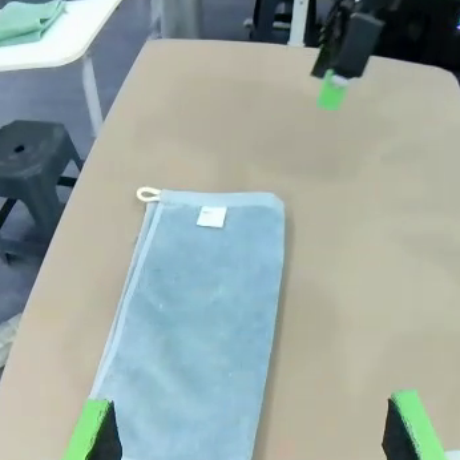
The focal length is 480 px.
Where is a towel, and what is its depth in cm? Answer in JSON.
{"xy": [192, 334], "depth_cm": 49.4}
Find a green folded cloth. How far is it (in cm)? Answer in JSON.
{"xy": [20, 23], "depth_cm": 83.5}
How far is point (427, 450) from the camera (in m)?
0.11
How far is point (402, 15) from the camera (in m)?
1.62
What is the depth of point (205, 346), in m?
0.49
